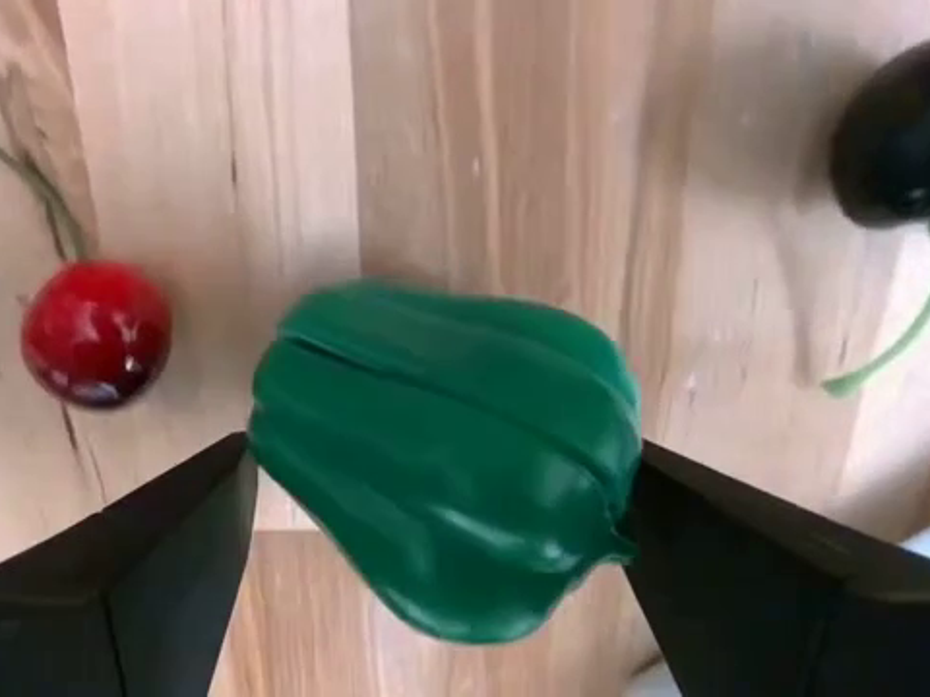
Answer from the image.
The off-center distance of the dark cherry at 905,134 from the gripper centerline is 5.9 cm to the right.
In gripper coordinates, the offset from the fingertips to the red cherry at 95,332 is 5.2 cm to the left, 2.5 cm up and 0.7 cm back.
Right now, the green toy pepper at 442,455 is 3.0 cm from the gripper tips.
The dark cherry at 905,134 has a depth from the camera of 8.2 cm.
